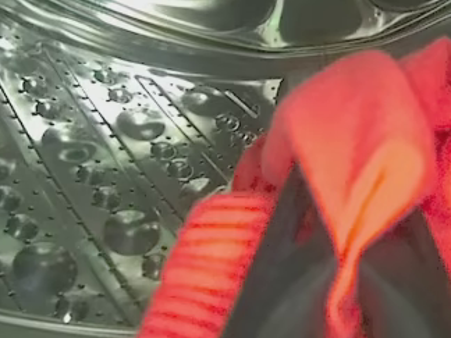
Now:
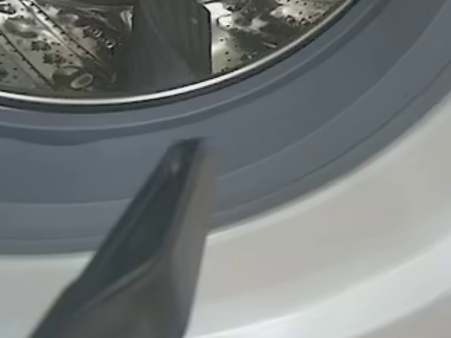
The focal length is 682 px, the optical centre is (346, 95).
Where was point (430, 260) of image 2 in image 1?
out of view
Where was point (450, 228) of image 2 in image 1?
out of view
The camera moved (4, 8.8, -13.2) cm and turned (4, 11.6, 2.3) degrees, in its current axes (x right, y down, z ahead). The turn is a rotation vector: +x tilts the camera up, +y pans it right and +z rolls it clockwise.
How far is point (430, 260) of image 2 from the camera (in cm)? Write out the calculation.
Same point in image 1: out of view, so can't triangulate
Estimated depth ~ 28.7 cm
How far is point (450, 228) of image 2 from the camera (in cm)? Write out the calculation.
Same point in image 1: out of view, so can't triangulate
Estimated depth ~ 28.2 cm
